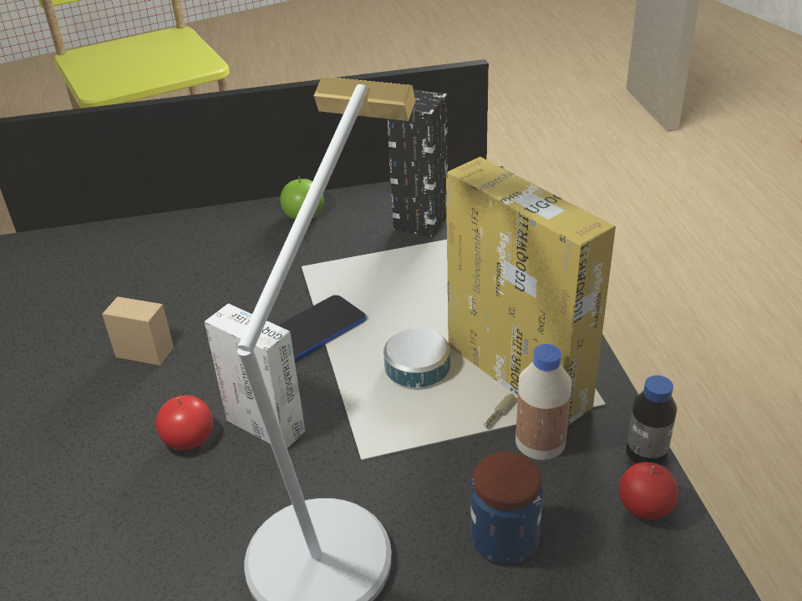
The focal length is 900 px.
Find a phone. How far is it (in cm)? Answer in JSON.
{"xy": [322, 324], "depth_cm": 123.5}
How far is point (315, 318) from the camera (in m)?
1.245
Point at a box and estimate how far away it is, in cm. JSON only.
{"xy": [419, 165], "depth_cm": 133.9}
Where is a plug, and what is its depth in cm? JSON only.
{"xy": [500, 409], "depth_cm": 108.8}
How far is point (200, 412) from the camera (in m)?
1.049
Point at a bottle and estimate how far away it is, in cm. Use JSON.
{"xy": [543, 405], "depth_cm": 98.5}
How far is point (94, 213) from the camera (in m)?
1.632
